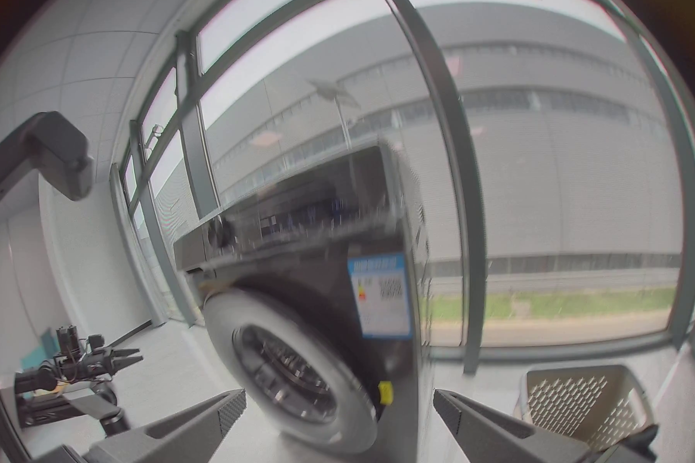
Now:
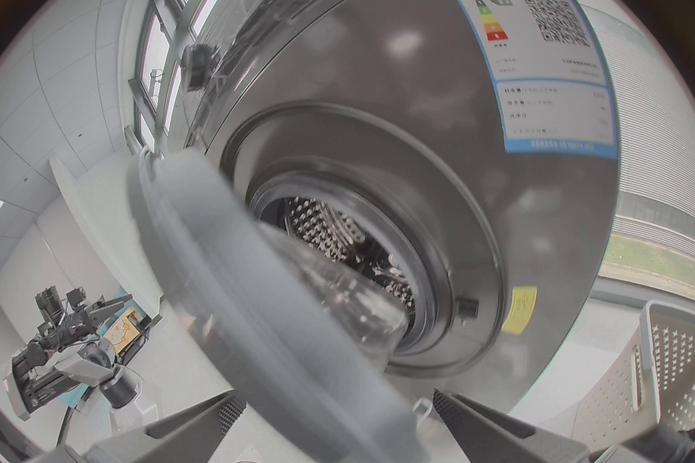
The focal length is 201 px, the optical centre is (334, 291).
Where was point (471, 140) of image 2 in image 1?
[351, 329]
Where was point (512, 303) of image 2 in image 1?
[381, 389]
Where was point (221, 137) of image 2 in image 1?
[234, 280]
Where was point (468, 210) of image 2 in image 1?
[352, 350]
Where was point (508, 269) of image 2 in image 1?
[372, 372]
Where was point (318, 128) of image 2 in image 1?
[293, 307]
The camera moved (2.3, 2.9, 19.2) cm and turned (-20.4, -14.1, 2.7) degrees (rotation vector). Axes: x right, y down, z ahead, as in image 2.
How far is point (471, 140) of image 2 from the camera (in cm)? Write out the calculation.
Same point in image 1: (351, 329)
Lens distortion: too large to triangulate
Estimated depth ≈ 7.3 cm
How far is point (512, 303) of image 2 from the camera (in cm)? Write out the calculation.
Same point in image 1: (381, 389)
Lens distortion: too large to triangulate
Estimated depth ≈ 11.8 cm
